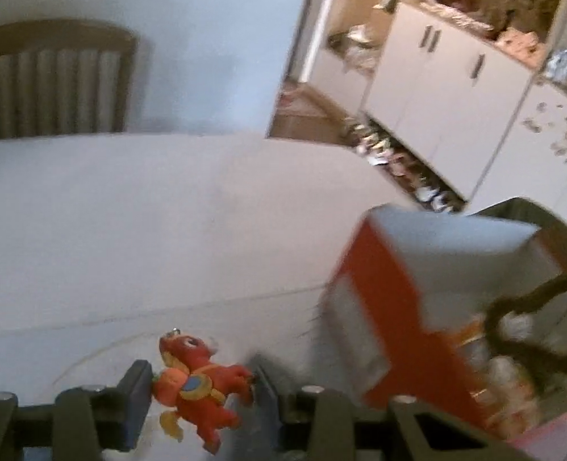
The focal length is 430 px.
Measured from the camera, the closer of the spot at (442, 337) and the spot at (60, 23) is the spot at (442, 337).
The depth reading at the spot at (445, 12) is 207 centimeters.
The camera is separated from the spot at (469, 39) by 191 centimeters.
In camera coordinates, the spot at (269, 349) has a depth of 33 centimeters.
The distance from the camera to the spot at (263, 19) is 118 centimeters.
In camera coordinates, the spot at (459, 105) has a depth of 204 centimeters.
